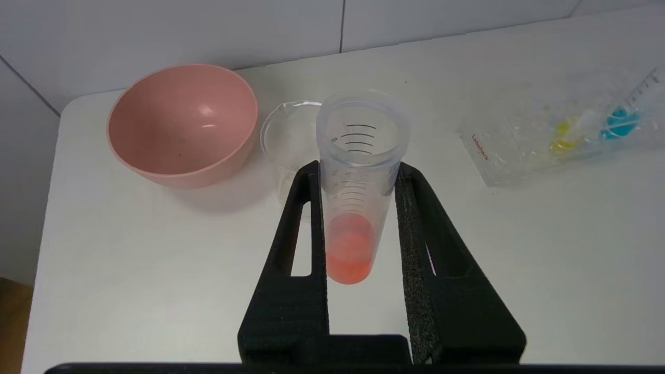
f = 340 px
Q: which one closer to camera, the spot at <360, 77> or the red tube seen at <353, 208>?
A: Comparing how far the spot at <360, 77> and the red tube seen at <353, 208> are from the camera, the nearer is the red tube seen at <353, 208>.
